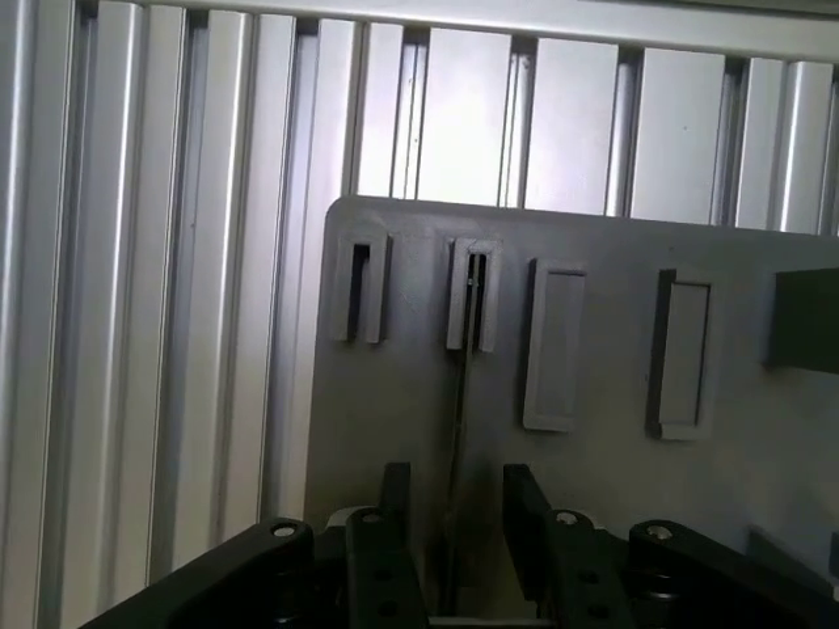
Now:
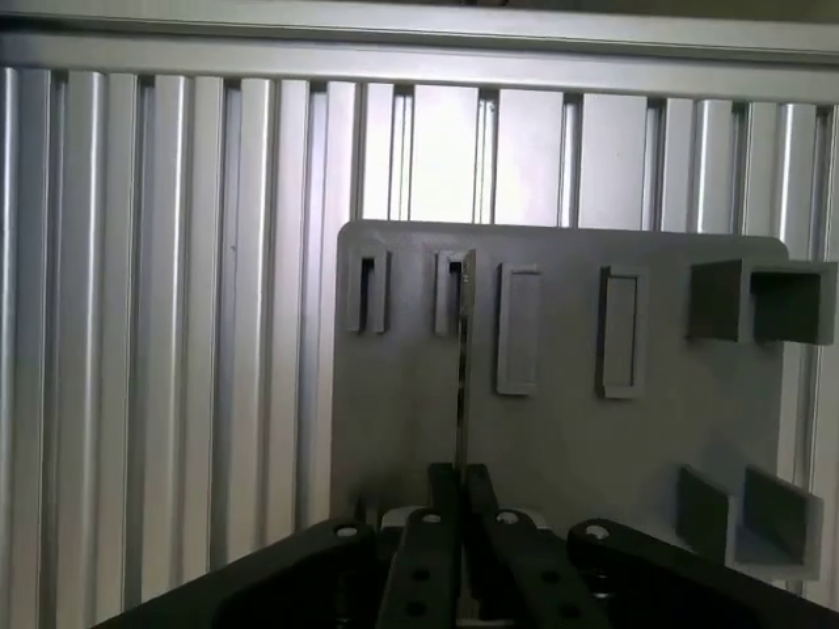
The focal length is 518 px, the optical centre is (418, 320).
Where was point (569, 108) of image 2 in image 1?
[624, 66]
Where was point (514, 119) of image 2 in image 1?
[555, 78]
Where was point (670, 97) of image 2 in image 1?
[755, 57]
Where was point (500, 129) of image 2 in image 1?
[536, 89]
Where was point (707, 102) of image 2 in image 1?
[801, 65]
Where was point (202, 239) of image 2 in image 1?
[152, 212]
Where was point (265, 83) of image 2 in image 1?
[240, 17]
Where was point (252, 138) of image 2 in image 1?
[221, 86]
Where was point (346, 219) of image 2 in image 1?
[337, 194]
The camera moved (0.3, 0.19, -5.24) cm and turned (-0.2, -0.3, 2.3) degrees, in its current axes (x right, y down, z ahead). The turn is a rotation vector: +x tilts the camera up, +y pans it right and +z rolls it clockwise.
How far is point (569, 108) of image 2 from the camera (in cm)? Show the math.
Same point in image 1: (624, 66)
Lens distortion: small
Corrected for the turn = (624, 66) rotated by (0.2, 0.3, -2.3) degrees = (617, 55)
Disparity in y = 55 − 108 = -53 px
Pixels from centre = 55 − 320 = -265 px
Depth = (focal length × move down − pixels from centre × move ahead) / disparity = (518 × 0.19 − (-265) × (-5.24)) / (-53) = (98.42 − 1388.6) / (-53) = -1290.18 / (-53) = 24.3 cm
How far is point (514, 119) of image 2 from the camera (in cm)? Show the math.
Same point in image 1: (555, 78)
Lens distortion: small
Corrected for the turn = (555, 78) rotated by (0.2, 0.3, -2.3) degrees = (548, 70)
Disparity in y = 70 − 119 = -49 px
Pixels from centre = 70 − 320 = -250 px
Depth = (focal length × move down − pixels from centre × move ahead) / disparity = (518 × 0.19 − (-250) × (-5.24)) / (-49) = (98.42 − 1310) / (-49) = -1211.58 / (-49) = 24.7 cm
